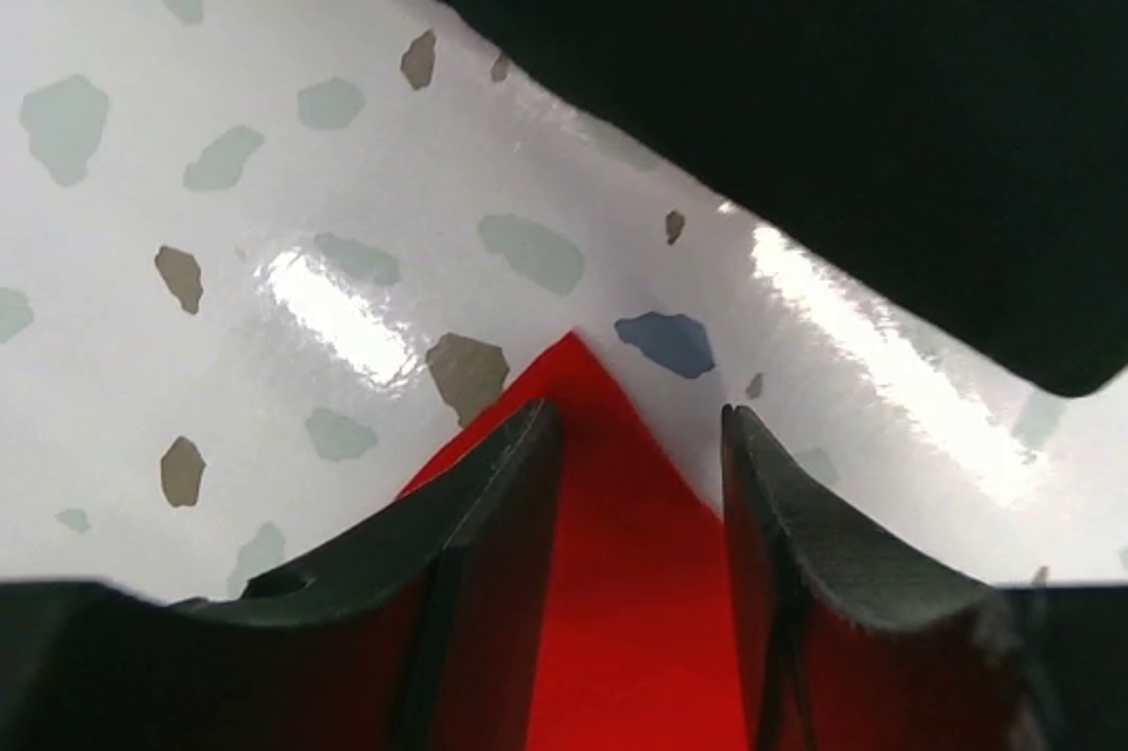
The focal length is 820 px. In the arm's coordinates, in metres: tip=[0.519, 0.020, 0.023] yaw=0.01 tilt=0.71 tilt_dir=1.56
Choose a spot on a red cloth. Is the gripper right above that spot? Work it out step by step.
Red cloth: at (639, 672)
Where the gripper would land: (639, 410)
Error right in the picture ≈ -0.001 m
Error up in the picture ≈ -0.055 m
Picture right, in the arm's axes = (cos(yaw), sin(yaw)) = (cos(0.01), sin(0.01)) = (1.000, 0.010)
Picture up, in the arm's axes = (-sin(yaw), cos(yaw)) = (-0.010, 1.000)
Move = error right × picture right + error up × picture up = -0.001 × (1.000, 0.010) + (-0.055) × (-0.010, 1.000) = (0.000, -0.055) m
Target = tip + move = (0.519, 0.020) + (0.000, -0.055) = (0.519, -0.035) m
Distance to move = √(0.000² + (-0.055)²) = 0.055 m
Lined up (within 0.02 m)? 0.055 ≥ 0.02, so no
